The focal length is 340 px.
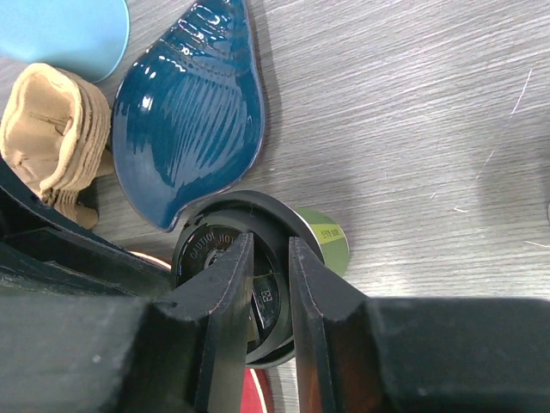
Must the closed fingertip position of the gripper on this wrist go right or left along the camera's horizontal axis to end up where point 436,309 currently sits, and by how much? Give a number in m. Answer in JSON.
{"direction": "right", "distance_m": 0.019}

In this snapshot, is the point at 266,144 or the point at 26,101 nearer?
the point at 266,144

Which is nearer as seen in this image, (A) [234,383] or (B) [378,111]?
(A) [234,383]

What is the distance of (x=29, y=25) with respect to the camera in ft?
0.911

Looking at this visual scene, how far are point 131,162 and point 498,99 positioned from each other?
0.297m

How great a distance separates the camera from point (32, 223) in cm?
14.8

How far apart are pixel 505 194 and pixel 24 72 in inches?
16.23

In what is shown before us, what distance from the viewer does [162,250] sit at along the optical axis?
33.7cm

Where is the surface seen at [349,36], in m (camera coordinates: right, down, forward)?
(0.055, -0.127, 0.251)

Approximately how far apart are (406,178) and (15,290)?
0.225 m

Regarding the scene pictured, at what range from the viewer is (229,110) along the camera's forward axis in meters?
0.282

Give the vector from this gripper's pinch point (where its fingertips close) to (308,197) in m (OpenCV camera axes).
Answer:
(0.028, -0.025, 0.121)

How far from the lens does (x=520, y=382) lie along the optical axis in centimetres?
2.9

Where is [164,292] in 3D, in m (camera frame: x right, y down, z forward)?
(-0.060, 0.046, 0.181)

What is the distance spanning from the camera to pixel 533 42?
20.5cm

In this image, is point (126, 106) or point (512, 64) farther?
point (126, 106)

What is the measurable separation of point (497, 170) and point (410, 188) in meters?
0.054

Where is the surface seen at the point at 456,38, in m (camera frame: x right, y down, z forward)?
(0.120, -0.112, 0.222)

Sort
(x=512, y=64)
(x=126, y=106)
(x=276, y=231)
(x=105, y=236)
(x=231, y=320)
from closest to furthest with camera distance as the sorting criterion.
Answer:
(x=231, y=320), (x=276, y=231), (x=512, y=64), (x=126, y=106), (x=105, y=236)

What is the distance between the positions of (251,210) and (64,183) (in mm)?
228

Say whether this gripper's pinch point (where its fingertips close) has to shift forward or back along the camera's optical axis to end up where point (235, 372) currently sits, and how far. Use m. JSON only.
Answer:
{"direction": "back", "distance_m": 0.061}

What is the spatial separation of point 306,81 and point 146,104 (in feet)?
0.499

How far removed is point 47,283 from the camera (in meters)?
0.122

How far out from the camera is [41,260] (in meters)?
0.153

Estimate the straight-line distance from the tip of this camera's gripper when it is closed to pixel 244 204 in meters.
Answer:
0.027

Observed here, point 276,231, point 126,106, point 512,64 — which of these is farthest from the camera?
point 126,106

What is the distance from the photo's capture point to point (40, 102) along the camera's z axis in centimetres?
32.7
